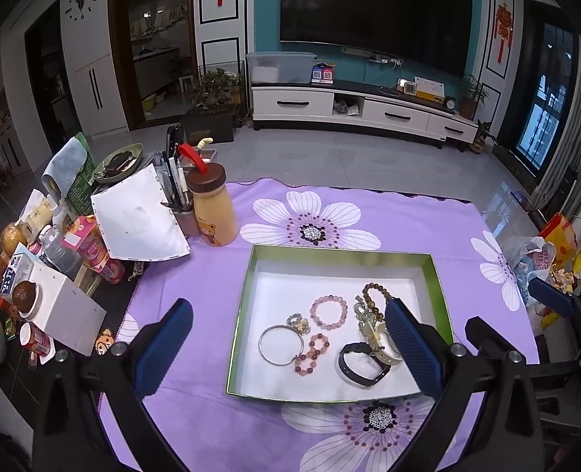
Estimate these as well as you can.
how far is point (200, 179) from point (302, 394) in real life
Answer in a sentence. Measured in 3D, the distance from point (302, 394) to point (200, 179) is 0.334m.
how far is point (255, 240) from point (382, 340) in real life
Answer in a sentence. Measured in 3D, the distance from point (382, 340) to point (255, 240) is 0.276m.
how far is point (292, 240) from point (246, 352) in real life
Answer in a sentence. Measured in 3D, the distance from point (246, 352) to point (292, 240) is 0.216m.
Who is nearer to the camera, point (255, 240) or point (302, 394)? Answer in a sentence. Of point (255, 240) and point (302, 394), the shallower in depth is point (302, 394).
Estimate the camera's range to point (382, 340). Answer in a sentence. The z-distance from the camera to point (382, 340) is 0.286m.
Depth estimate for point (355, 163), please. Answer in a sentence. From the lens, point (355, 163) is about 1.489m away.
Compute the depth of point (292, 240) in camera coordinates. Answer in a sentence. In this image, the depth of point (292, 240) is roughly 0.434m.
